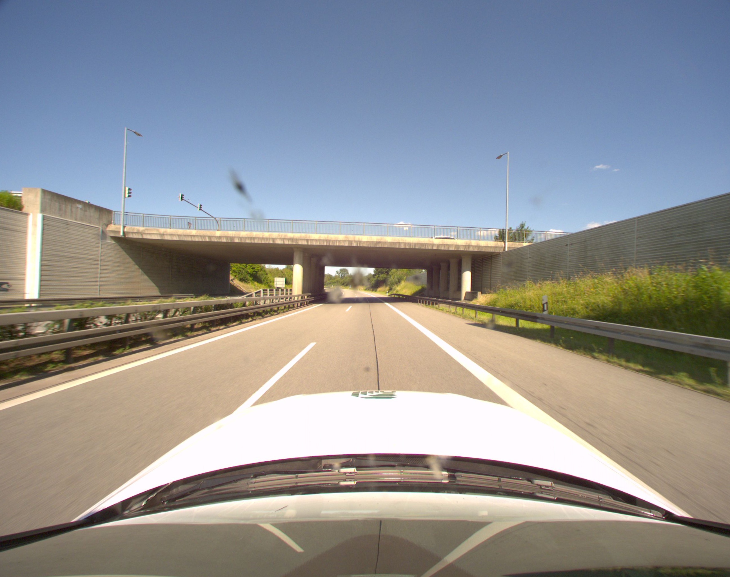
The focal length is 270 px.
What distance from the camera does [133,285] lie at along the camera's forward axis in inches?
1000

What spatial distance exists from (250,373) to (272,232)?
20.9 m

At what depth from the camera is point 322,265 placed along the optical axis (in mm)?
40927

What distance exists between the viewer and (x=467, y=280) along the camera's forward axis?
26659 millimetres

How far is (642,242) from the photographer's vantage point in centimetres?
1215

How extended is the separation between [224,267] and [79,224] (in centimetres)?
2169

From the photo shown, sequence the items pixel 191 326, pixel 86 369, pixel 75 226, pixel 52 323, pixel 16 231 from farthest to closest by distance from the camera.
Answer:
pixel 75 226, pixel 16 231, pixel 191 326, pixel 52 323, pixel 86 369

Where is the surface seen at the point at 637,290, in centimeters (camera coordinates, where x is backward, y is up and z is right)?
(-1026, -14, 1004)

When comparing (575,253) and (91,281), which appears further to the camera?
(91,281)

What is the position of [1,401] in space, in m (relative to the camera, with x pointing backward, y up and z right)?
(-4.07, -1.68, -5.50)

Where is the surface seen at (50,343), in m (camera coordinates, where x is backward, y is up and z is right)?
(-5.14, -1.05, -6.02)

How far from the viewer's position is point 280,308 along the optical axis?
20.5 m

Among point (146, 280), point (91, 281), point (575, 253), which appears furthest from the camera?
point (146, 280)

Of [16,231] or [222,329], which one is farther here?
[16,231]

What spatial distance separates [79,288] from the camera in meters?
20.6

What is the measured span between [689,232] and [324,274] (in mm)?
36202

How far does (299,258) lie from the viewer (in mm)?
26002

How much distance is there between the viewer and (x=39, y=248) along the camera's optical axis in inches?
708

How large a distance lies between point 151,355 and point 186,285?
3116cm

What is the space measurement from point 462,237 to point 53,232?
30.6m

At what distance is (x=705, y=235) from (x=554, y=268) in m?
7.79

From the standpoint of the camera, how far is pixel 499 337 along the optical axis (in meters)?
8.32

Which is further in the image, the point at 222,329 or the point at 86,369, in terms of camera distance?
the point at 222,329
